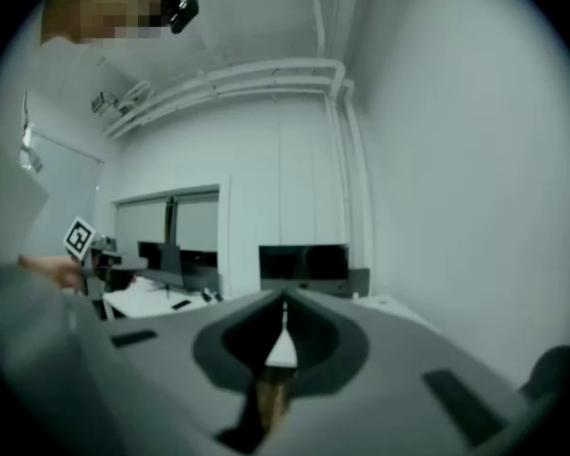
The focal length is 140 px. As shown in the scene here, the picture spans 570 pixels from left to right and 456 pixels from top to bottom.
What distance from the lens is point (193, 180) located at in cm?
130.0

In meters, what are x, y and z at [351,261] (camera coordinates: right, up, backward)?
(0.558, -0.284, -1.156)

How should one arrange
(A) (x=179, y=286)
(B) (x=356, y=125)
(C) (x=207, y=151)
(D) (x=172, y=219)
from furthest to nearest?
(D) (x=172, y=219) → (C) (x=207, y=151) → (B) (x=356, y=125) → (A) (x=179, y=286)

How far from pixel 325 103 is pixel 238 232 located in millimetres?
1595

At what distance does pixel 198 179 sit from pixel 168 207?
638mm

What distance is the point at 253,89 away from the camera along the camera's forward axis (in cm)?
117.7

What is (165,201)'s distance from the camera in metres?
1.494

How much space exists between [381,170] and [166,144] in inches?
98.88

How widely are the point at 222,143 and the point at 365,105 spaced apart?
159.6cm

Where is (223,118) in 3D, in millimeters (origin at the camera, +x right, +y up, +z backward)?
(-719, 1270, -1352)

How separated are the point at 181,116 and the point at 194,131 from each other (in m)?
0.510

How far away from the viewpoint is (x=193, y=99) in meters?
1.160

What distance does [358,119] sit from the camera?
1198mm

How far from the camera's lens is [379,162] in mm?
1152

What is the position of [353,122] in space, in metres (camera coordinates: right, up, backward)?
(0.685, 1.054, -1.163)

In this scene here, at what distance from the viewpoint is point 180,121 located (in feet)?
4.630

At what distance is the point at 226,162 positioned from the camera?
1302mm

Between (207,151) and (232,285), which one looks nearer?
(232,285)

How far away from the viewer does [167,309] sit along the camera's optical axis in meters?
0.786

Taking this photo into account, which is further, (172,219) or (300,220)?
(172,219)

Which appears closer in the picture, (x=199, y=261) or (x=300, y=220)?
(x=300, y=220)

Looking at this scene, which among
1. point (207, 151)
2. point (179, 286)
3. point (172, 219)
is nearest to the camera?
point (179, 286)

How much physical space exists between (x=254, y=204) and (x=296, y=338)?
1.223m
